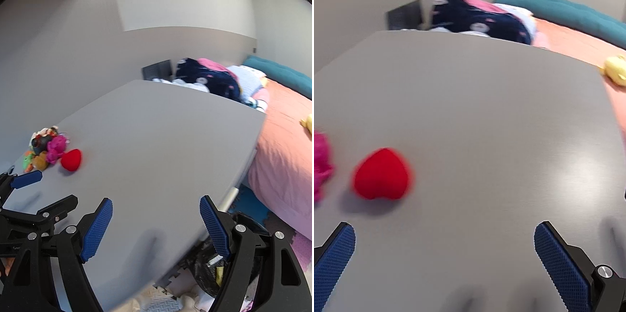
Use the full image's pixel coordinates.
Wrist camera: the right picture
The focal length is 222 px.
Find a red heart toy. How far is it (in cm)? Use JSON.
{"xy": [382, 179], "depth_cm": 15.8}
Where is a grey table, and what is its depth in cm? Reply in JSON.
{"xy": [463, 119], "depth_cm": 22.8}
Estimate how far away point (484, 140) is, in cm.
20.8
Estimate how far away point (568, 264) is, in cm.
7.1
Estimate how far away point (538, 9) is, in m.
1.320
